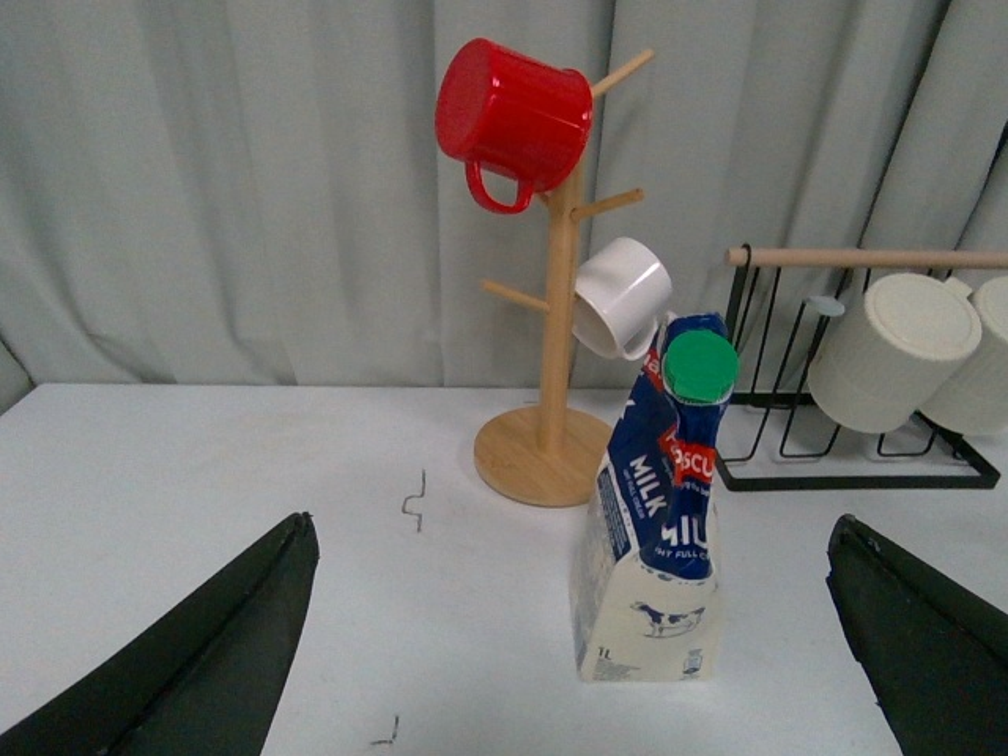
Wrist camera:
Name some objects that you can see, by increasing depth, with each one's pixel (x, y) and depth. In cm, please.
milk carton: [646, 596], 29.9 cm
red mug: [500, 109], 34.2 cm
white mug: [909, 333], 40.8 cm
white mug: [622, 292], 45.7 cm
wooden mug tree: [547, 454], 51.5 cm
black dish rack: [774, 437], 55.5 cm

